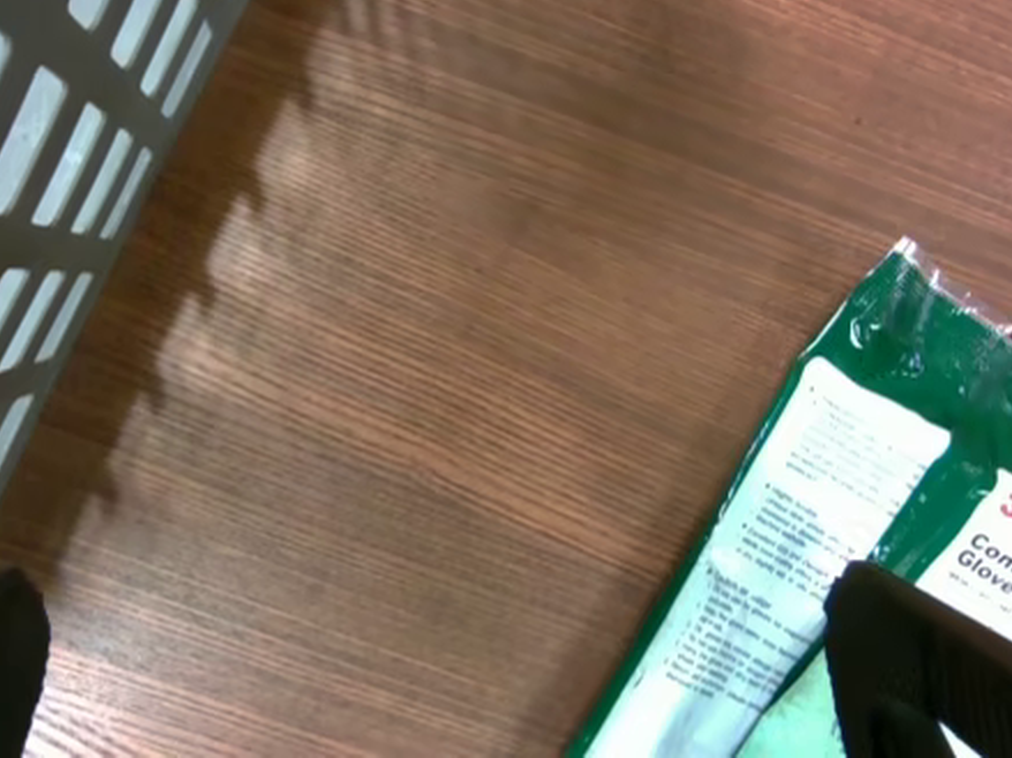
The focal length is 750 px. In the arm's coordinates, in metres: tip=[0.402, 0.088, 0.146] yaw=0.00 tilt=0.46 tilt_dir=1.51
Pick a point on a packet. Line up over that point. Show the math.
Packet: pixel (950, 461)
Where the gripper would land: (423, 448)
Error right in the picture ≈ 0.174 m
Error up in the picture ≈ -0.002 m
Picture right, in the arm's axes = (cos(yaw), sin(yaw)) = (cos(0.00), sin(0.00)) = (1.000, 0.000)
Picture up, in the arm's axes = (-sin(yaw), cos(yaw)) = (0.000, 1.000)
Move = error right × picture right + error up × picture up = 0.174 × (1.000, 0.000) + (-0.002) × (0.000, 1.000) = (0.174, -0.002) m
Target = tip + move = (0.402, 0.088) + (0.174, -0.002) = (0.576, 0.086) m
Length of the move = √(0.174² + (-0.002)²) = 0.174 m
Already lined up (within 0.02 m)? 0.174 ≥ 0.02, so no
